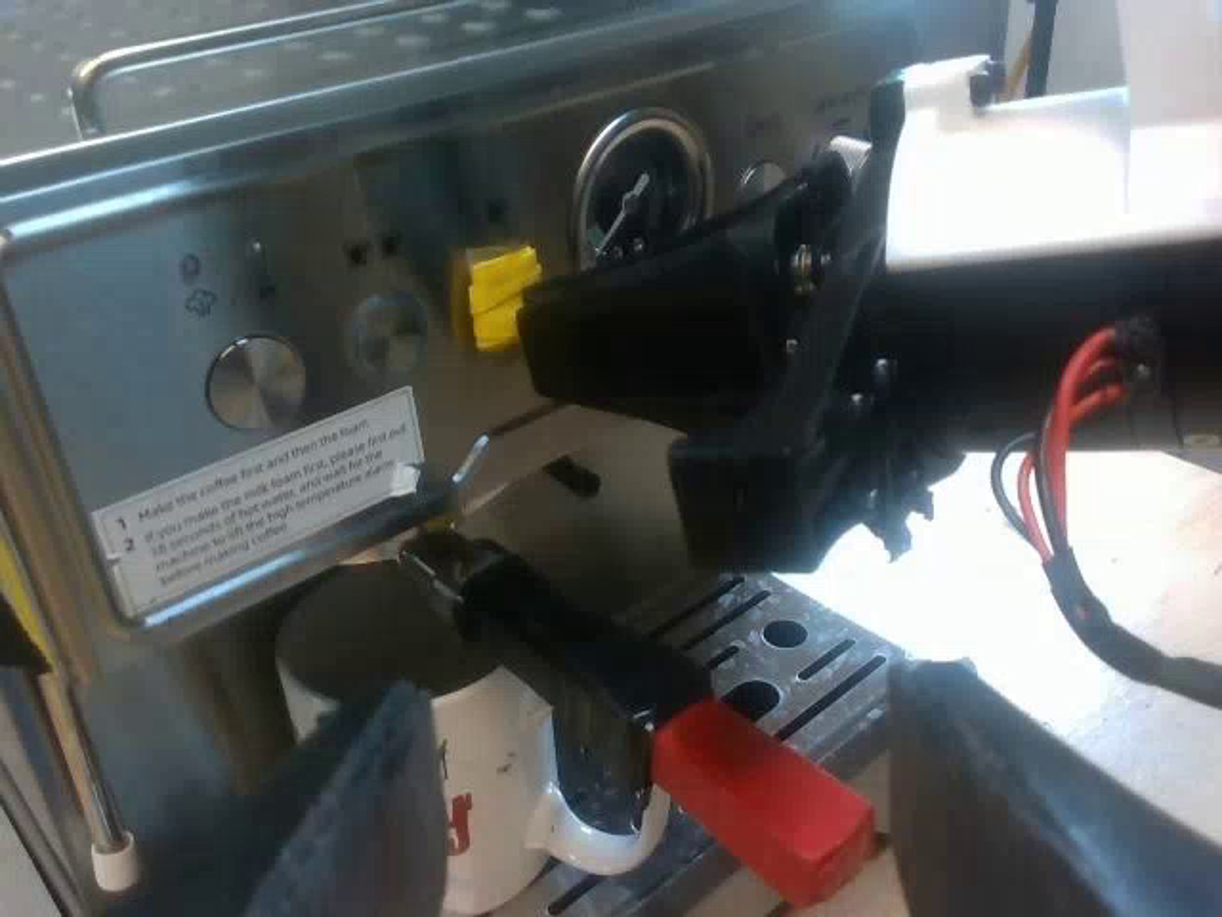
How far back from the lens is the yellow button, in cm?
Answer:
Depth: 25.8 cm.
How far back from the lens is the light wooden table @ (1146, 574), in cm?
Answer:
Depth: 60.7 cm.
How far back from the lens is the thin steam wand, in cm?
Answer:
Depth: 35.0 cm.
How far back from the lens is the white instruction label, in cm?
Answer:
Depth: 23.5 cm.
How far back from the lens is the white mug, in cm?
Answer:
Depth: 34.9 cm.
